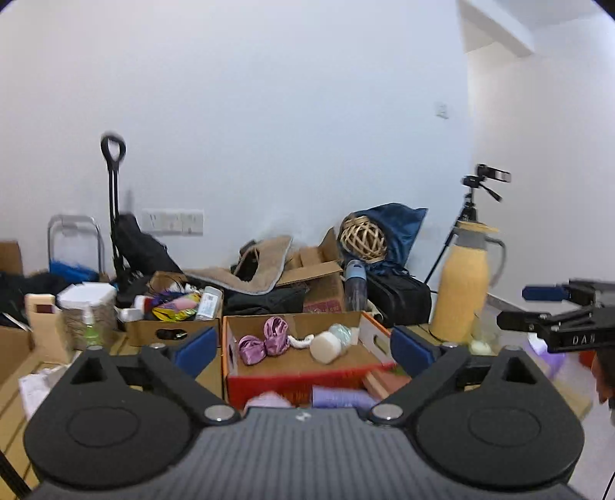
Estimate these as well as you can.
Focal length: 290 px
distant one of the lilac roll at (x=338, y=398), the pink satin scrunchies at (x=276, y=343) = the pink satin scrunchies
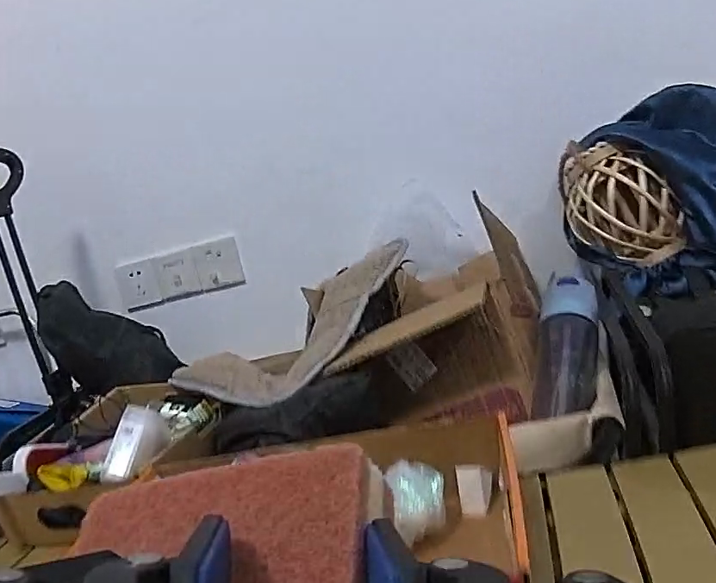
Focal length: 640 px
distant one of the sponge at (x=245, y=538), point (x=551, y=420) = point (x=551, y=420)
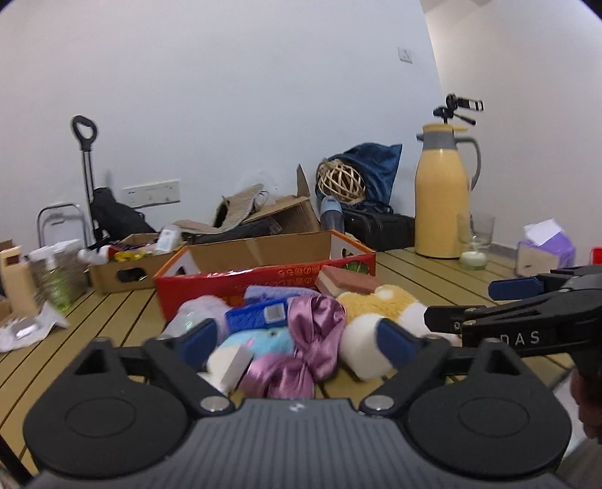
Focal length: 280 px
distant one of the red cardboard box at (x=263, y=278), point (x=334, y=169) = point (x=334, y=169)
